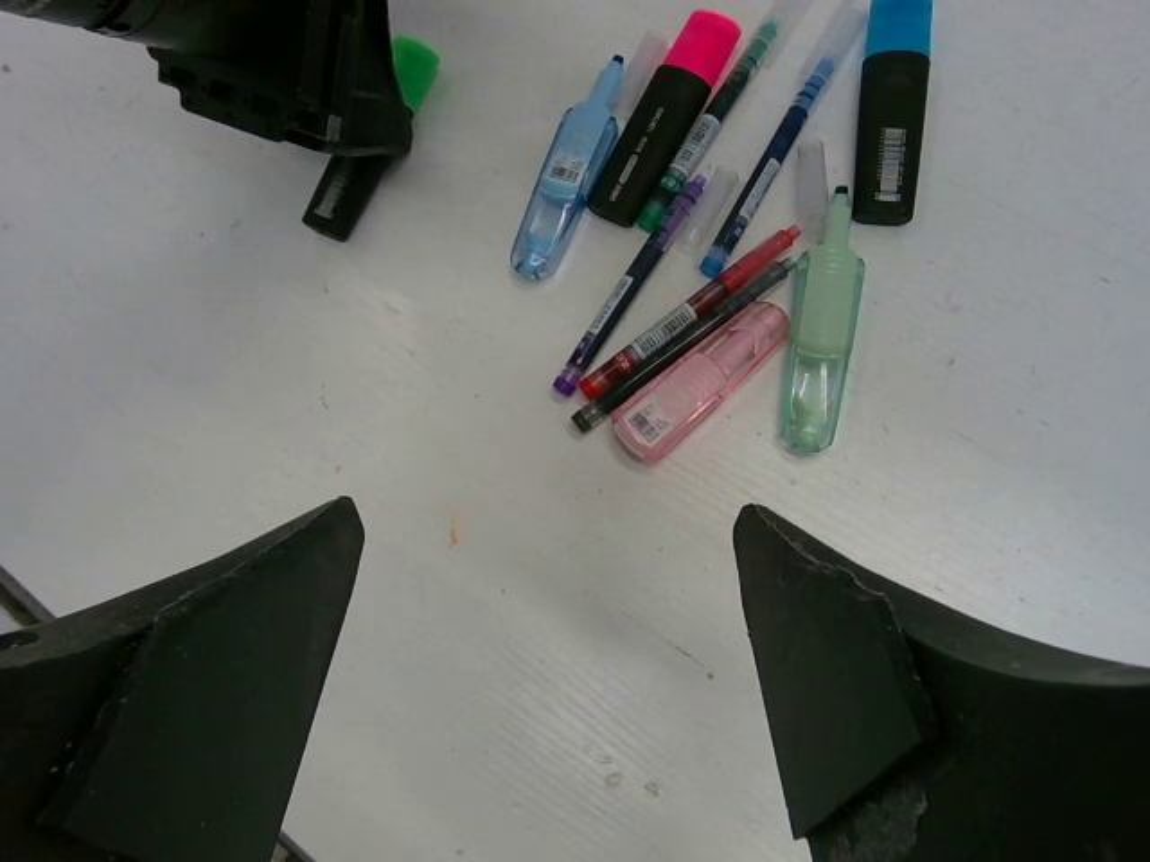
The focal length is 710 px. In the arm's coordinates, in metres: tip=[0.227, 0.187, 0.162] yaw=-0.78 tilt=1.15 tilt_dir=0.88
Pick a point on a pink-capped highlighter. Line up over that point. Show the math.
Pink-capped highlighter: pixel (656, 421)
Where the gripper would land: (625, 569)
Offset right in the picture ≈ 0.015 m
Offset up in the picture ≈ 0.057 m
Picture right, in the arm's axes = (cos(yaw), sin(yaw)) = (cos(-0.78), sin(-0.78)) = (0.711, -0.703)
Picture up, in the arm's axes = (-sin(yaw), cos(yaw)) = (0.703, 0.711)
Move = offset right × picture right + offset up × picture up = 0.015 × (0.711, -0.703) + 0.057 × (0.703, 0.711) = (0.051, 0.030) m
Goal = tip + move = (0.227, 0.187) + (0.051, 0.030) = (0.278, 0.217) m
Distance to move = √(0.051² + 0.030²) = 0.059 m
Already lined up (within 0.02 m)? 0.059 ≥ 0.02, so no
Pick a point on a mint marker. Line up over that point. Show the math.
Mint marker: pixel (780, 27)
Where the gripper would land: (625, 569)
Offset right in the picture ≈ 0.076 m
Offset up in the picture ≈ 0.247 m
Picture right, in the arm's axes = (cos(yaw), sin(yaw)) = (cos(-0.78), sin(-0.78)) = (0.711, -0.703)
Picture up, in the arm's axes = (-sin(yaw), cos(yaw)) = (0.703, 0.711)
Move = offset right × picture right + offset up × picture up = 0.076 × (0.711, -0.703) + 0.247 × (0.703, 0.711) = (0.228, 0.122) m
Goal = tip + move = (0.227, 0.187) + (0.228, 0.122) = (0.455, 0.309) m
Distance to move = √(0.228² + 0.122²) = 0.259 m
Already lined up (within 0.02 m)? 0.259 ≥ 0.02, so no
